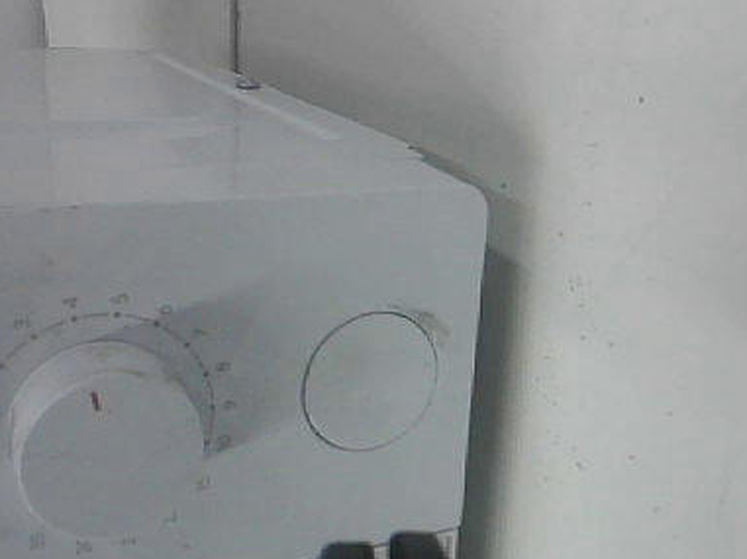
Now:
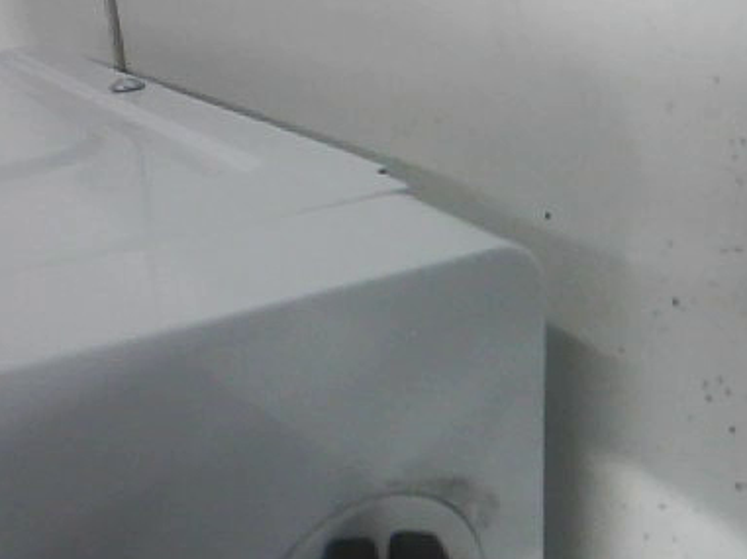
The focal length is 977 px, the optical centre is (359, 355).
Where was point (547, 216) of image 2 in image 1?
[503, 186]
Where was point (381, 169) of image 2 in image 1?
[409, 147]
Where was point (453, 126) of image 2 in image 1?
[458, 130]
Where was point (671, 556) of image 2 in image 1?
[545, 382]
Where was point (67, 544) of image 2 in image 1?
[229, 295]
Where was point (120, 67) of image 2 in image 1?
[233, 73]
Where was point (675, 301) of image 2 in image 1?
[560, 234]
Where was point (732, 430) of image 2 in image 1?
[579, 304]
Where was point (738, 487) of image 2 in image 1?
[578, 335]
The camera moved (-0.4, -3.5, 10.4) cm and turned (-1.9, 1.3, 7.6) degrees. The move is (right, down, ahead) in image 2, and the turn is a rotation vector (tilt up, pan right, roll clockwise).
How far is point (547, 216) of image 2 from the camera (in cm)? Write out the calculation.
In image 1: (503, 186)
Lens distortion: small
Corrected for the turn = (503, 186) rotated by (1.9, -1.3, -7.6) degrees = (456, 137)
Shift in x = 456 - 547 = -91 px
Pixels from centre = 456 - 359 = 97 px
Depth = (focal length × move right - pixels from centre × move ahead) / shift = (977 × (-0.4) - 97 × 10.4) / (-91) = (-390.8 - 1008.8) / (-91) = -1399.6 / (-91) = 15.4 cm
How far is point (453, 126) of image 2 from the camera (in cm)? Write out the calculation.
In image 1: (458, 130)
Lens distortion: small
Corrected for the turn = (458, 130) rotated by (1.9, -1.3, -7.6) degrees = (403, 86)
Shift in x = 403 - 453 = -50 px
Pixels from centre = 403 - 359 = 44 px
Depth = (focal length × move right - pixels from centre × move ahead) / shift = (977 × (-0.4) - 44 × 10.4) / (-50) = (-390.8 - 457.6) / (-50) = -848.4 / (-50) = 17.0 cm
